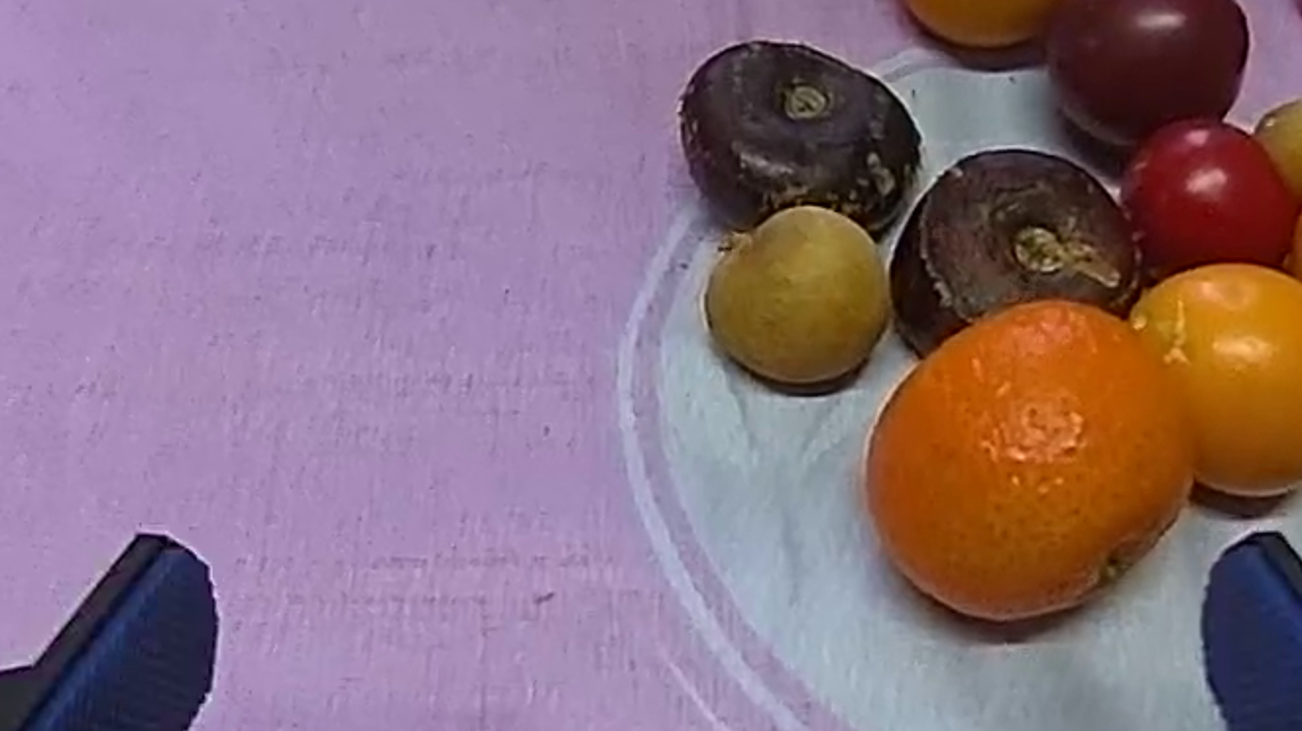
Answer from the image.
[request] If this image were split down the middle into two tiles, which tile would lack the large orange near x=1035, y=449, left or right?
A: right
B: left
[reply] B
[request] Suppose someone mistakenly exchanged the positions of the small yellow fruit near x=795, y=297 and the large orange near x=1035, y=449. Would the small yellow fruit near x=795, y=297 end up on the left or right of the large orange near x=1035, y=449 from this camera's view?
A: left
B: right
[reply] B
